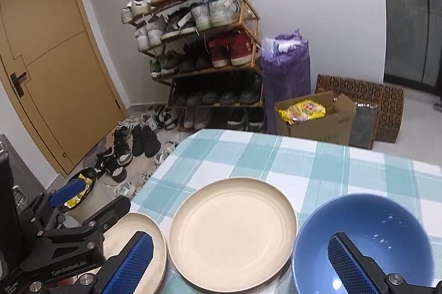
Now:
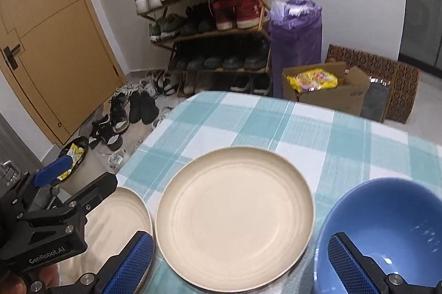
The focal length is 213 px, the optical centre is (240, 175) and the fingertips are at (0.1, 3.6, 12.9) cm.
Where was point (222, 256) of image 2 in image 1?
[224, 266]
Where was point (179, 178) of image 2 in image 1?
[187, 205]
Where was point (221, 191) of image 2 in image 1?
[221, 215]
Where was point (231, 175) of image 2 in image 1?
[230, 201]
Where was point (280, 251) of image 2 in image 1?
[272, 260]
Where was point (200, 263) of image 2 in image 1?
[205, 271]
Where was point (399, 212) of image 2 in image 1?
[369, 221]
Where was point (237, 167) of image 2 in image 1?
[234, 194]
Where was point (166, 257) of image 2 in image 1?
[177, 268]
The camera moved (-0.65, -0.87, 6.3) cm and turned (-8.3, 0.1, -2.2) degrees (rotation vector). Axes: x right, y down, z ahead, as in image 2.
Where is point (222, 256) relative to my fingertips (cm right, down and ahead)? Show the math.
Same point in image 1: (224, 266)
Lens distortion: too large to triangulate
Depth by eye ≈ 24.0 cm
Right of the camera ≈ -2.2 cm
Down from the camera ≈ 9.7 cm
From the fingertips = (right, down, depth) - fingertips = (-2.2, 9.7, 24.0) - (0.1, 3.6, 12.9) = (-2.3, 6.1, 11.1) cm
Is that point where the fingertips would close? no
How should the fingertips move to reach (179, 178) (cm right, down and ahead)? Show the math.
Same point in image 1: (187, 205)
Lens distortion: small
Without the rotation = (187, 205) rotated by (8.3, -0.1, 2.2) degrees = (187, 172)
Parallax in x = 187 - 179 = 8 px, too small to triangulate
Depth by eye ≈ 29.2 cm
Right of the camera ≈ -8.6 cm
Down from the camera ≈ 0.5 cm
From the fingertips = (right, down, depth) - fingertips = (-8.6, 0.5, 29.2) - (0.1, 3.6, 12.9) = (-8.7, -3.1, 16.3) cm
Is that point where the fingertips would close? no
